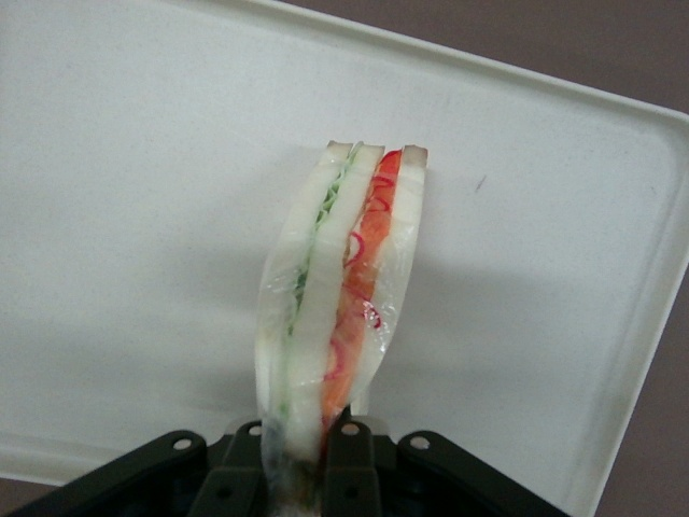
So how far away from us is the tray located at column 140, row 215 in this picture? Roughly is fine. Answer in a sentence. I'd say 0.21m.
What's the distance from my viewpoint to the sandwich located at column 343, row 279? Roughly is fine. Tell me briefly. Around 0.13m.
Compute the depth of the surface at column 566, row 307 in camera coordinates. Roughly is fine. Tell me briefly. Depth: 0.23m.
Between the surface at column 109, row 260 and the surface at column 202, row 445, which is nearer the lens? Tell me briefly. the surface at column 202, row 445
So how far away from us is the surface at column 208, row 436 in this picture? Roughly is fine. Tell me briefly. Looks like 0.24m.
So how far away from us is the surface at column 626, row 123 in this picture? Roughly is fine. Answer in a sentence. Its depth is about 0.21m.
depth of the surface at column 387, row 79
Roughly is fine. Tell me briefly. 0.21m.
